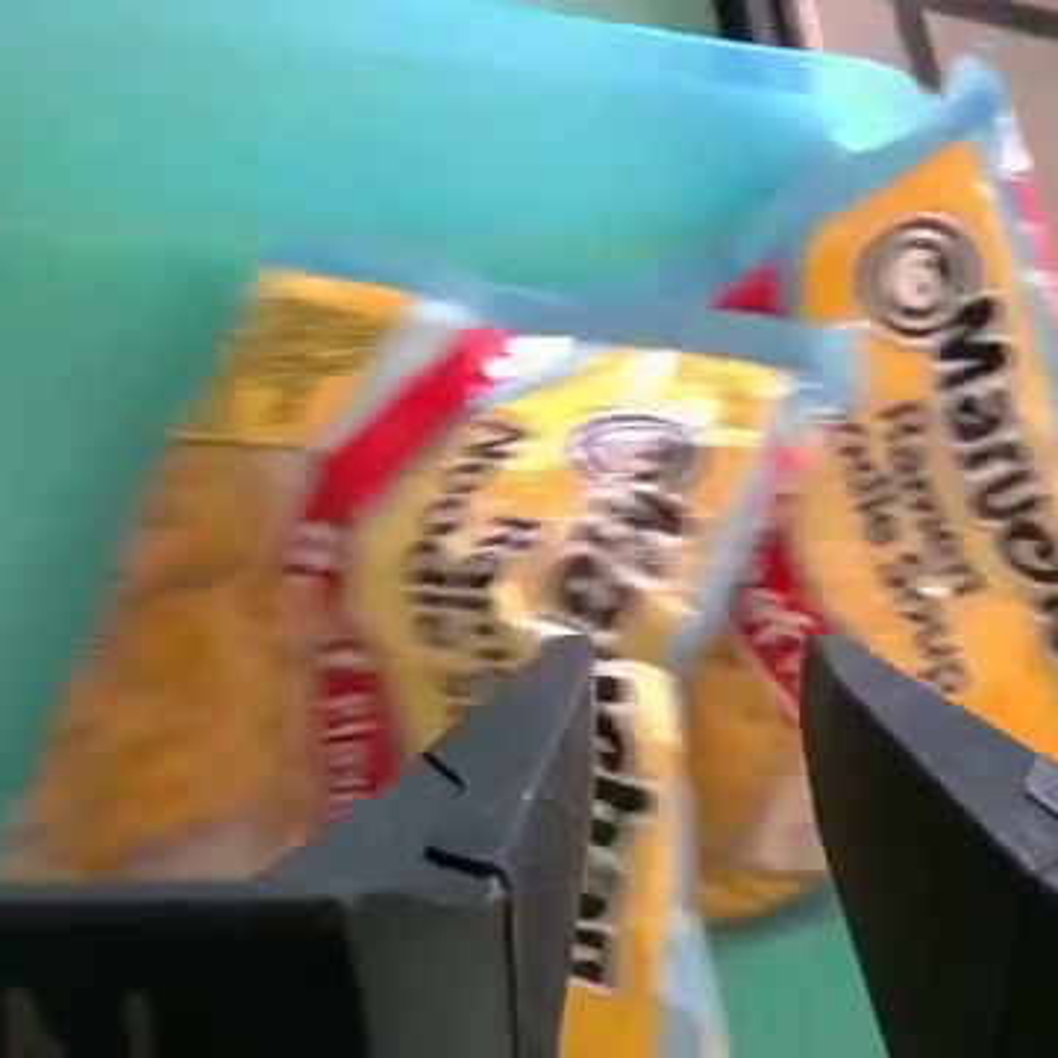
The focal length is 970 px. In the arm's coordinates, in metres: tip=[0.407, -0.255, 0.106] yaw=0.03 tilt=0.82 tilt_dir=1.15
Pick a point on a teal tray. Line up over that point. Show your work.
Teal tray: pixel (51, 177)
Where the gripper would land: (640, 718)
Offset right in the image: about -0.091 m
Offset up in the image: about 0.097 m
Image right, in the arm's axes = (cos(yaw), sin(yaw)) = (cos(0.03), sin(0.03)) = (1.000, 0.030)
Image up, in the arm's axes = (-sin(yaw), cos(yaw)) = (-0.030, 1.000)
Move = offset right * image right + offset up * image up = -0.091 * (1.000, 0.030) + 0.097 * (-0.030, 1.000) = (-0.094, 0.094) m
Goal = tip + move = (0.407, -0.255) + (-0.094, 0.094) = (0.313, -0.161) m
Distance to move = sqrt((-0.094)^2 + 0.094^2) = 0.133 m
Lined up before the move (within 0.02 m)? 0.133 >= 0.02, so no
